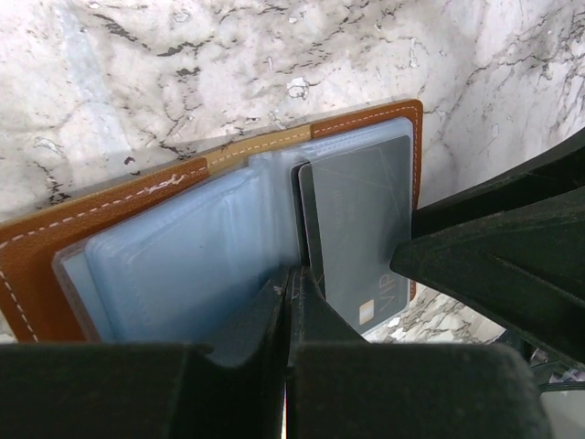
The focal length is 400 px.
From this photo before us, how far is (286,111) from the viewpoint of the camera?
0.139 meters

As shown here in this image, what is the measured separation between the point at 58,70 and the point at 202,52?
3.8 cm

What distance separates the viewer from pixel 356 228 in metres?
0.155

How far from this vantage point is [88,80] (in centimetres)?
10.5

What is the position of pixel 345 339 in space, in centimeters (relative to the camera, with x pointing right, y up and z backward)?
(1.1, -2.4, -7.9)

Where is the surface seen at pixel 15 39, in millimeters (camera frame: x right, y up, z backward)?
(-64, 42, -95)

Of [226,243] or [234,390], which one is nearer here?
[234,390]

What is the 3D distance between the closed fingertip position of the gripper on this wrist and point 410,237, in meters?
0.062

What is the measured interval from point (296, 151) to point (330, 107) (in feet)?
0.087

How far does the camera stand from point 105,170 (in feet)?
0.372

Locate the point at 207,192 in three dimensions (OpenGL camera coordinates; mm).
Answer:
(-25, 8, -119)

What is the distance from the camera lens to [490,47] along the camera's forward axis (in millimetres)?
188

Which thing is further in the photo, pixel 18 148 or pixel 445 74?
pixel 445 74

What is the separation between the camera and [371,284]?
6.68 inches

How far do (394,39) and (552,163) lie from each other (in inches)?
3.07

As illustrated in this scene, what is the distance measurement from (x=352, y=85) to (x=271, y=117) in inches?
1.45

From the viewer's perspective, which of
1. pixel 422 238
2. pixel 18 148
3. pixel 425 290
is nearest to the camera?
pixel 18 148

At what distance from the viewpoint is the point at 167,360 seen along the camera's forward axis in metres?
0.035

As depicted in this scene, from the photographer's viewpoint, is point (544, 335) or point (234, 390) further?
point (544, 335)

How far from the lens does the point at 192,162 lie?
0.400 ft

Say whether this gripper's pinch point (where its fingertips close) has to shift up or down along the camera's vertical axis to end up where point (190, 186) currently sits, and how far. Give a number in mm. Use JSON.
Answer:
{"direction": "up", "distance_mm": 31}

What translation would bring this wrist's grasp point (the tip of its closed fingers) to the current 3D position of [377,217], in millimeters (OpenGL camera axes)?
(35, 21, -11)

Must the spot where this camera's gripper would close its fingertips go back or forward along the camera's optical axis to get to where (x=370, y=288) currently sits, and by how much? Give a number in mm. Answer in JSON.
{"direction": "forward", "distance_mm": 21}

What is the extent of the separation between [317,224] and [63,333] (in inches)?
3.34

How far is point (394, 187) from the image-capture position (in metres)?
0.161

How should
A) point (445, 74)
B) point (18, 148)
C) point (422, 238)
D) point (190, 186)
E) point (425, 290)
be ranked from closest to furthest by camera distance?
point (18, 148) → point (190, 186) → point (422, 238) → point (445, 74) → point (425, 290)

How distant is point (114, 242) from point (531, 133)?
23.6cm
